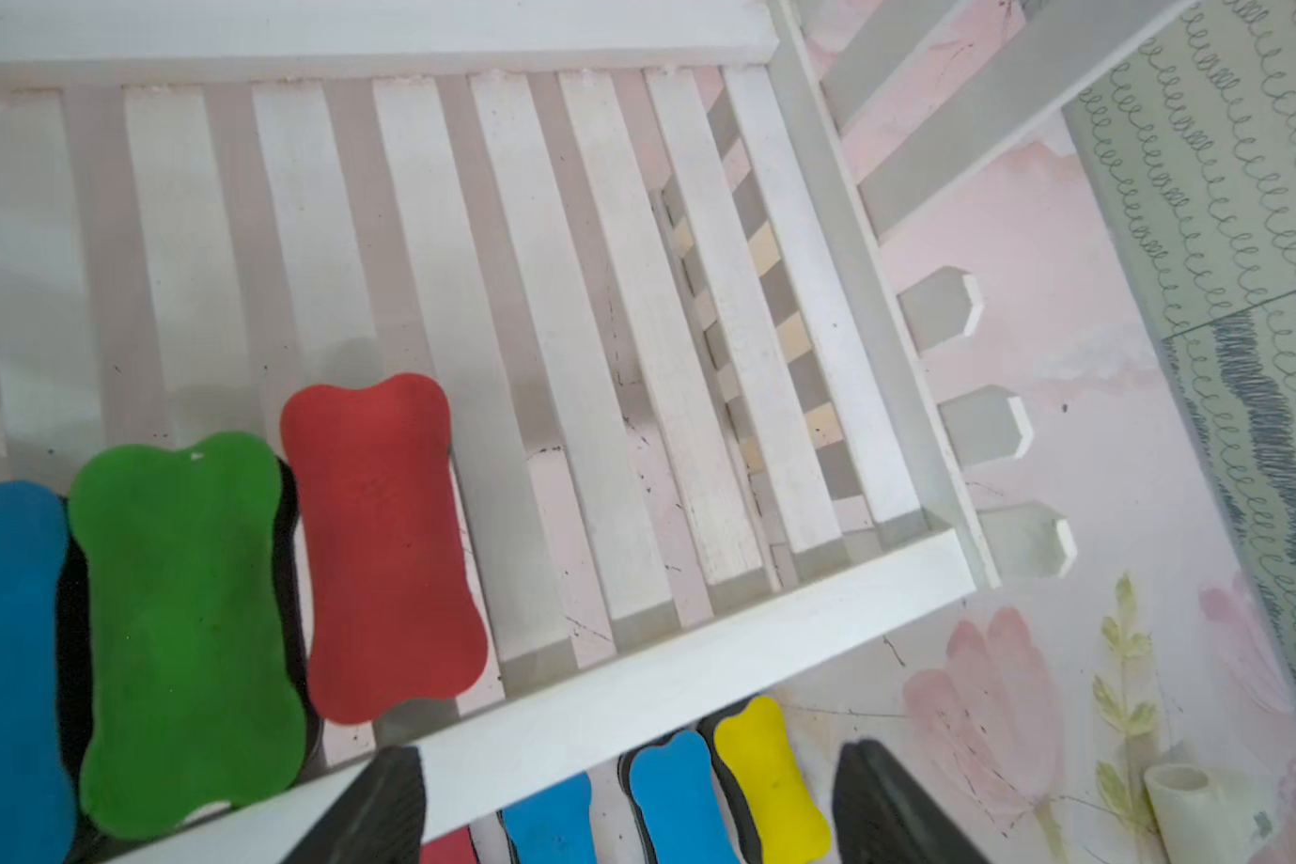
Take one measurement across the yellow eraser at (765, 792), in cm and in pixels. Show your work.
Real size ≈ 3.7 cm
Edges: (729, 808), (802, 778)
Apparent size = √((802 - 729)² + (808 - 778)²) = 79 px
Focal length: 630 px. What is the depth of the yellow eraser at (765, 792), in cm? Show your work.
Depth = focal length · real size / apparent size = 630 · 3.7 / 79 = 29.5 cm
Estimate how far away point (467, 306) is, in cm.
18.1
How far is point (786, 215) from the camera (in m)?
0.23
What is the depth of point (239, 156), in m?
0.17
